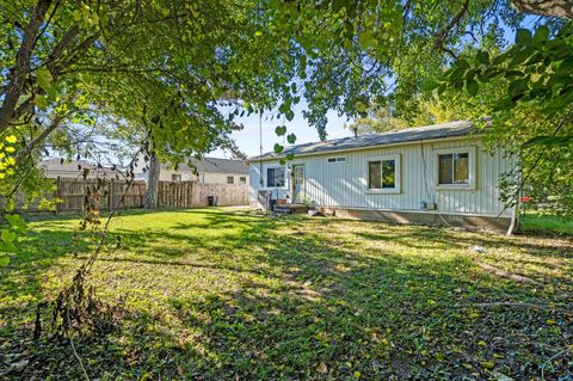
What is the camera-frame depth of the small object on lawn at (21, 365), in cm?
231.8
